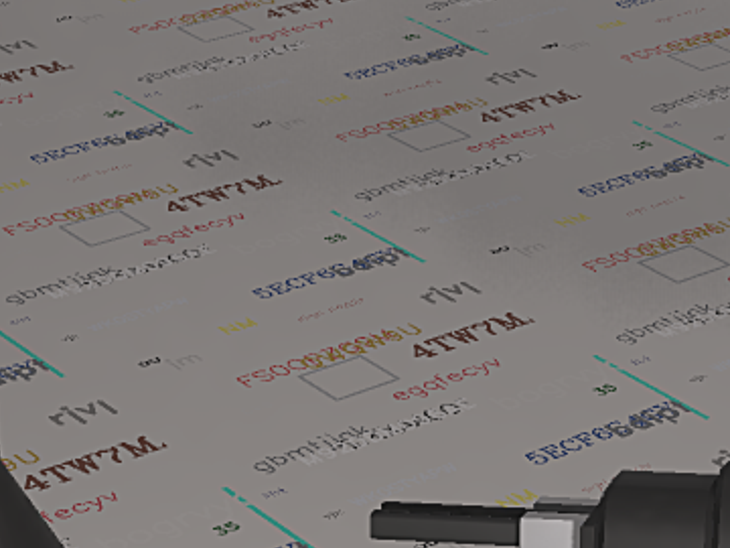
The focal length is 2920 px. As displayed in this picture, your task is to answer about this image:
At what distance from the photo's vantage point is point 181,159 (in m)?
2.07

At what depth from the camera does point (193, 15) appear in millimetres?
2332

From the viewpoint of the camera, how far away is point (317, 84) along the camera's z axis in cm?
219.8

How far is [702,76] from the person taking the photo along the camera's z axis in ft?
7.27

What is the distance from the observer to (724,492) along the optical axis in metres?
1.25
